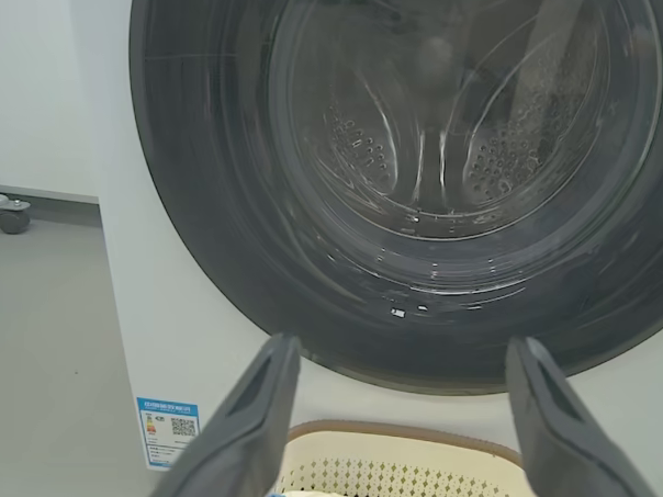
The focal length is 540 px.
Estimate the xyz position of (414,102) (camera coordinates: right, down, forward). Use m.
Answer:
(0.070, -0.122, 0.454)

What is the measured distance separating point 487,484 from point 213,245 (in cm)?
35.9

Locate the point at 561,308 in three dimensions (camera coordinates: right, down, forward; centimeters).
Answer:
(19.0, 5.1, 42.5)

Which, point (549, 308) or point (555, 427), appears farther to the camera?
point (549, 308)

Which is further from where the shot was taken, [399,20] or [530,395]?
[399,20]

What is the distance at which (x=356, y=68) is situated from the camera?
0.441 meters

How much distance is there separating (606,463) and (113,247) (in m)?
0.478

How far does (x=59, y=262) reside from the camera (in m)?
1.080

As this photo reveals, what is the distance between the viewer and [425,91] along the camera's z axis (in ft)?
1.469

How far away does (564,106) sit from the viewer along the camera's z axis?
1.390 ft

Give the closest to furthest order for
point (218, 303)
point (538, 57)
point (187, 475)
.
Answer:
point (187, 475), point (538, 57), point (218, 303)

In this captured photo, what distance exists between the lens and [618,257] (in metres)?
0.402

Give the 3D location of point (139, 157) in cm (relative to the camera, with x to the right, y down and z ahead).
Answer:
(-15.0, -7.1, 45.0)

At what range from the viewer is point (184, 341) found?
1.728 feet

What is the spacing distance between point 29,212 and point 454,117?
1.073 meters

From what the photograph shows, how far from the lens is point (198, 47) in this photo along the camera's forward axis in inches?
15.26

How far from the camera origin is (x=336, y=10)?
1.338 feet

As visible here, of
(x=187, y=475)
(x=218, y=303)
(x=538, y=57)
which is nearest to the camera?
(x=187, y=475)

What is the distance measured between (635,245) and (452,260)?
0.152 meters

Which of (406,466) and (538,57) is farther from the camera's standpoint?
(406,466)

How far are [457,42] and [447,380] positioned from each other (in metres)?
0.282

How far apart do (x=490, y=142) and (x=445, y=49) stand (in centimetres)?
8.6

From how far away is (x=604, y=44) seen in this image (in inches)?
15.02
